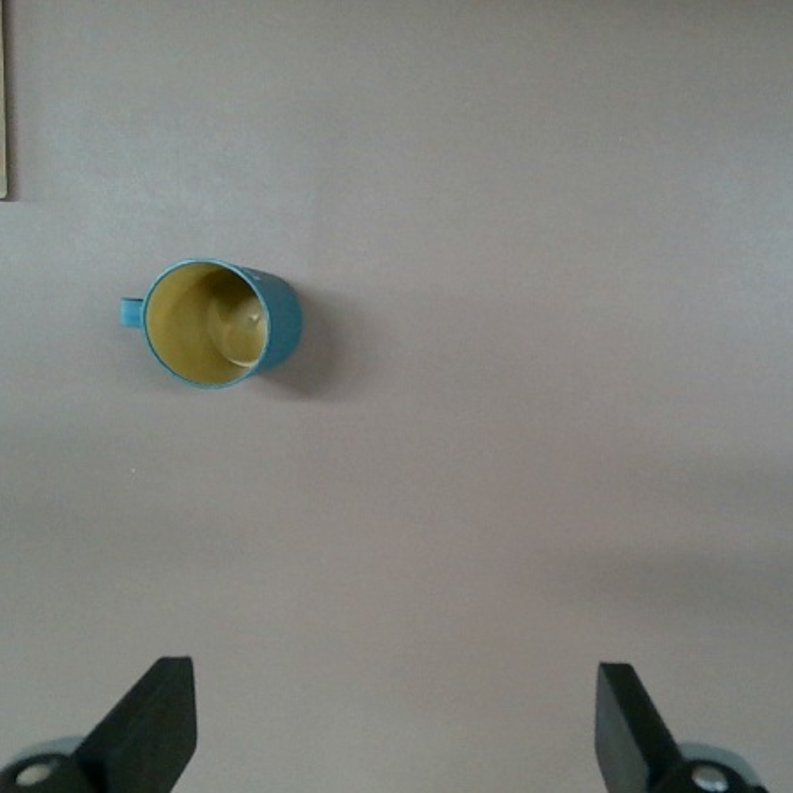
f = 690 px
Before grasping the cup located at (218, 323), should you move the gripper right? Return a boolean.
False
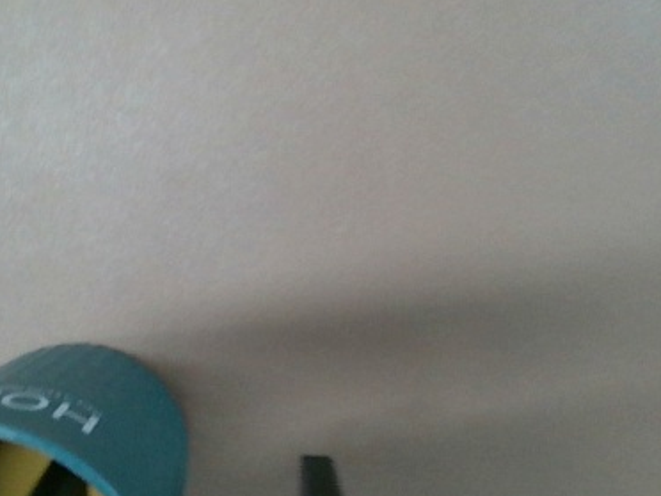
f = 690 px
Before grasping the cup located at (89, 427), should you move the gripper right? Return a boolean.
False
